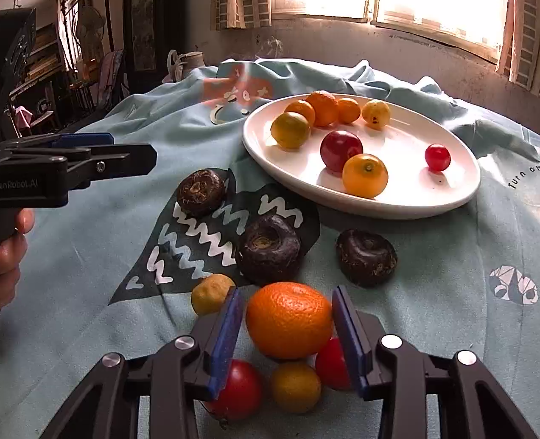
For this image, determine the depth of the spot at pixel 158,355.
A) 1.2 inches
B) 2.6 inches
B
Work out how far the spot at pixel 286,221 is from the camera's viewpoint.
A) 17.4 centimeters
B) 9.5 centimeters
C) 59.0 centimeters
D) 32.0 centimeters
A
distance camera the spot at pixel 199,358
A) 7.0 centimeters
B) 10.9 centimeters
A
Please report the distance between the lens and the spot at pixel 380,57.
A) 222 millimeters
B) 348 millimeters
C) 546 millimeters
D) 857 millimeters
D
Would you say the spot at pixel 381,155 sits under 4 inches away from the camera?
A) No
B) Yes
A
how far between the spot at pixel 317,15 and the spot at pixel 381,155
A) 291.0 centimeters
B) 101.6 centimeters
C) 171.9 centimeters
B
